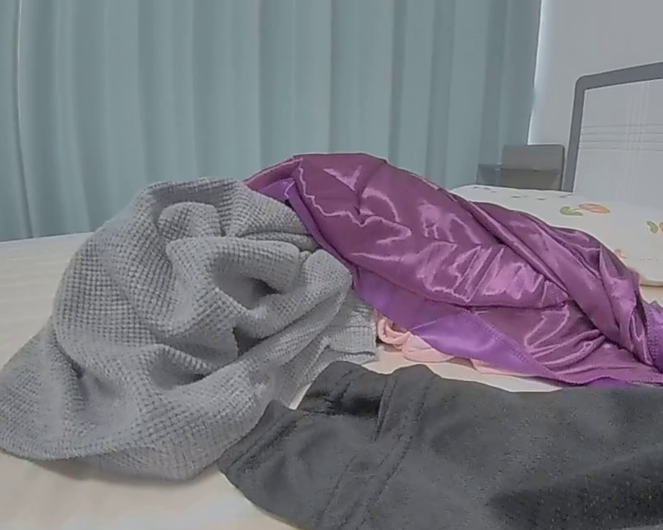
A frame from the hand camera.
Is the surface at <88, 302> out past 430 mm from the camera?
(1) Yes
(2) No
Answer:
(2) No
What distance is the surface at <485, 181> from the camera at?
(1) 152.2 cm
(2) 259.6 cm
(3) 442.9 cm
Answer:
(1) 152.2 cm
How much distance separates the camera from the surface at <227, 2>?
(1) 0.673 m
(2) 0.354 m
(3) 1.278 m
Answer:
(3) 1.278 m
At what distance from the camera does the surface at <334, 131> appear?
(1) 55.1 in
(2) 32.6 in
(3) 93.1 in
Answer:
(1) 55.1 in
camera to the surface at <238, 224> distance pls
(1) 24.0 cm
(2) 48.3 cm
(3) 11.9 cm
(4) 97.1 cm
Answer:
(1) 24.0 cm
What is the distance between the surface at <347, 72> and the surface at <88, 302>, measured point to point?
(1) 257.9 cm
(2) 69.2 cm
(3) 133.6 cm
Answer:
(3) 133.6 cm
